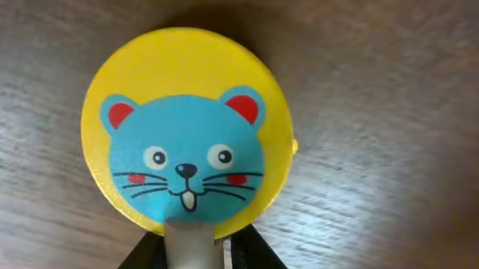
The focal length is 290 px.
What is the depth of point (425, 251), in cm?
9.6
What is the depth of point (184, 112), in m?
0.063
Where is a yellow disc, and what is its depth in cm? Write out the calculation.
Pixel: (189, 144)
Opposite edges: (97, 73), (277, 193)
Apparent size = √((277 − 97)² + (193 − 73)²) = 216 px
Actual size ≈ 4.8 cm
Distance = focal length × actual size / apparent size = 290 × 4.8 / 216 = 6.4 cm
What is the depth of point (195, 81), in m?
0.061
